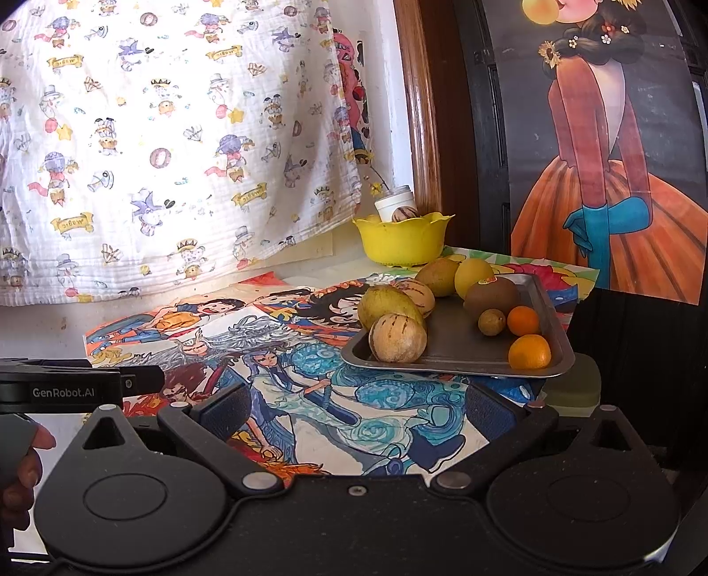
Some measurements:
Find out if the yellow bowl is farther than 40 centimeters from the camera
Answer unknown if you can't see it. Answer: Yes.
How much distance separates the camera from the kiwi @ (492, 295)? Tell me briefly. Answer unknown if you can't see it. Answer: The kiwi @ (492, 295) appears at a camera distance of 32.8 centimeters.
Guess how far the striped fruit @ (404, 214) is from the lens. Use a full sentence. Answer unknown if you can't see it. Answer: The striped fruit @ (404, 214) has a depth from the camera of 59.7 centimeters.
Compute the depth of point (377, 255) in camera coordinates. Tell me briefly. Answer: The image puts point (377, 255) at a depth of 66.9 centimeters.
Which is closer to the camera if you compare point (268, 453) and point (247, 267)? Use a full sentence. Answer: Between point (247, 267) and point (268, 453), the nearer to the camera turns out to be point (268, 453).
